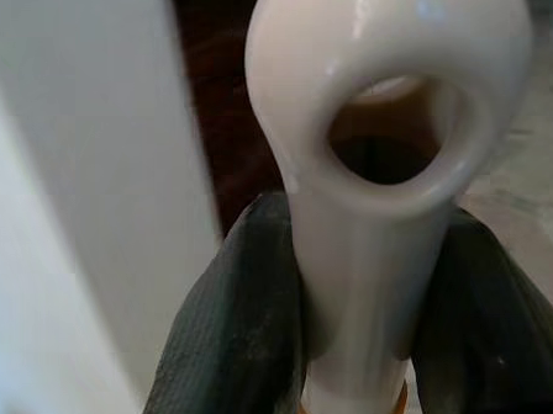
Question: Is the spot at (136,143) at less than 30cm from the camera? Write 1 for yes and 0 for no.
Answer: 0

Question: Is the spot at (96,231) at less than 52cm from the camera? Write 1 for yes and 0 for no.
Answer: 1

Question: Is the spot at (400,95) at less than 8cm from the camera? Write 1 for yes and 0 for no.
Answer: 1

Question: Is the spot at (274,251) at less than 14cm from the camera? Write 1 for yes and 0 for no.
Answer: 1

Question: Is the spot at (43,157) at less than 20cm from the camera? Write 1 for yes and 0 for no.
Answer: 0

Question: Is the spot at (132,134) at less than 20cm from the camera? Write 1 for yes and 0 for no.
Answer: 0

